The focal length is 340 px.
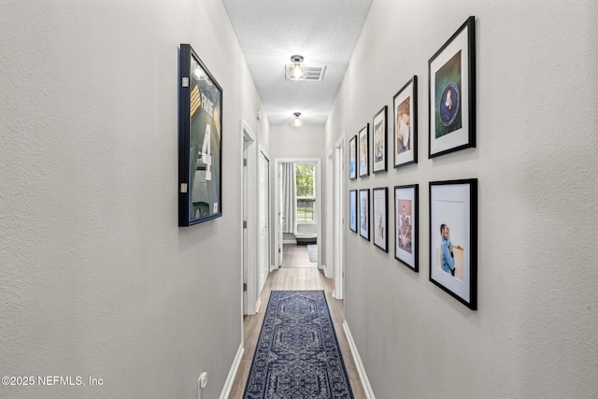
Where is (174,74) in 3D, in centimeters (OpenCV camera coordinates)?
(-50, -50, 135)

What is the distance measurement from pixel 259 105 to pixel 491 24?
3.57 m

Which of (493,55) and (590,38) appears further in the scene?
(493,55)

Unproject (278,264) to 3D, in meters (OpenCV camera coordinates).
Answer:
(-0.36, 1.18, 6.05)

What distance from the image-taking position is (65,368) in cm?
72

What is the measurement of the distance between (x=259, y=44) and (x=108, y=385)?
2.66 m

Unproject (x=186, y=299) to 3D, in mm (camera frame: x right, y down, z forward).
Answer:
(-507, 451, 1511)

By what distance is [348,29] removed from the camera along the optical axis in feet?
8.42

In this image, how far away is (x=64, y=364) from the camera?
0.71 meters

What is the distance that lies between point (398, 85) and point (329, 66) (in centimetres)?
183

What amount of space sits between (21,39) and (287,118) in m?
4.82

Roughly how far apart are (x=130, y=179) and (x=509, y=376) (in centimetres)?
112

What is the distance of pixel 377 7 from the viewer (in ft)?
6.83

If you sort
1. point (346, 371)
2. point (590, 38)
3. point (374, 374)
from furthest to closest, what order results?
point (346, 371) → point (374, 374) → point (590, 38)

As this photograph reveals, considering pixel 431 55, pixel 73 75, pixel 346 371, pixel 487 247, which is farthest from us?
pixel 346 371

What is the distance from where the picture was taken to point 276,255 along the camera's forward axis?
5891 mm

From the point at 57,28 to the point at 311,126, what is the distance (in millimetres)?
5248

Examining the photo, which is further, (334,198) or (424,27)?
(334,198)

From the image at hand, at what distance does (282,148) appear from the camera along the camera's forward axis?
5.81 metres

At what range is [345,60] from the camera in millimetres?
3148

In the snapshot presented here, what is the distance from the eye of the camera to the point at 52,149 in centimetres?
68

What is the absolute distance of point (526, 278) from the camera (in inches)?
28.7

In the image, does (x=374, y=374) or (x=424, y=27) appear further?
(x=374, y=374)
